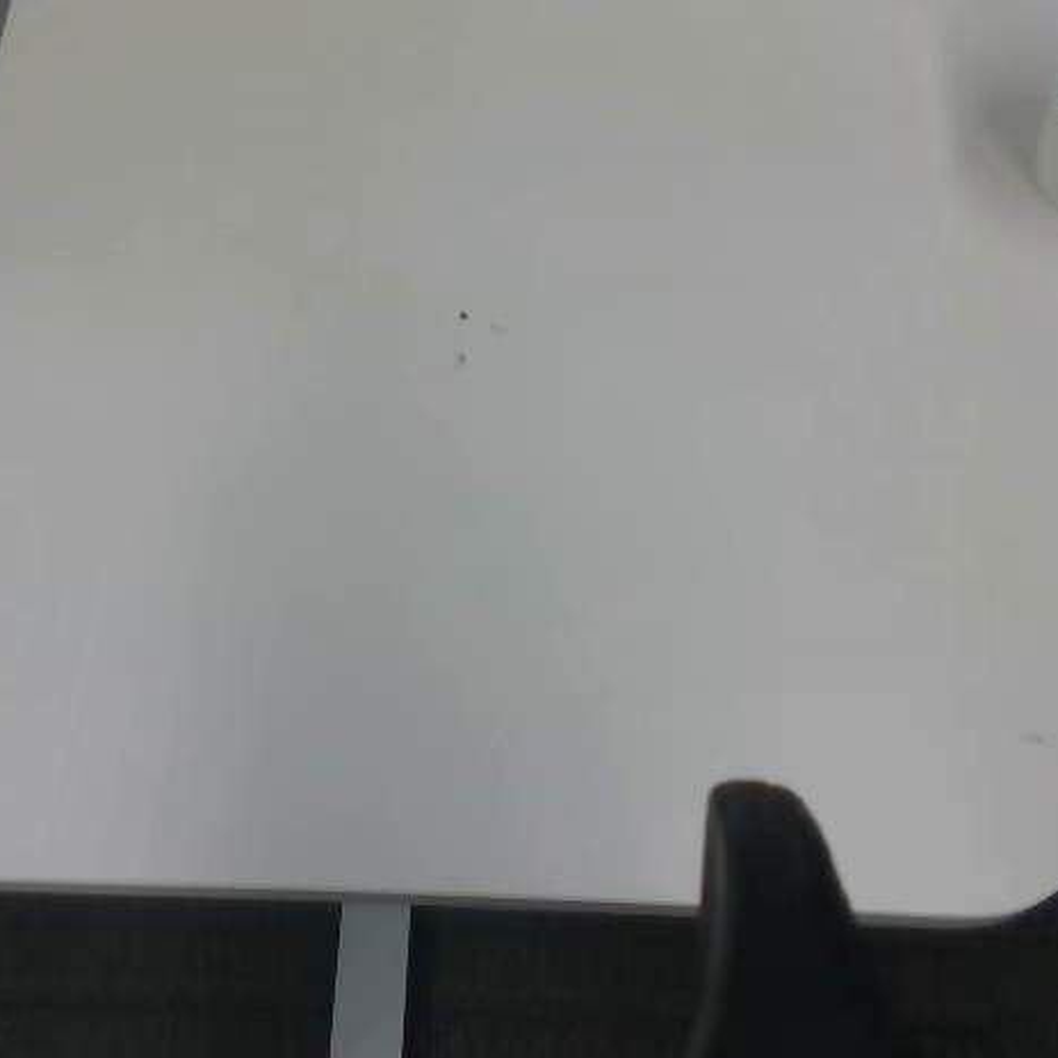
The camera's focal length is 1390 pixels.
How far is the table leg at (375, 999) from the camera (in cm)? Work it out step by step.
Actual span ≈ 6.3 cm
Edges: (335, 998), (403, 1001)
Apparent span = √((403 - 335)² + (1001 - 998)²) = 68 px
Distance = focal length × actual span / apparent span = 1390 × 6.3 / 68 = 128.8 cm
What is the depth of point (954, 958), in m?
1.32
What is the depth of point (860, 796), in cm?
48.0
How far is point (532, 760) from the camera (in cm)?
48.9
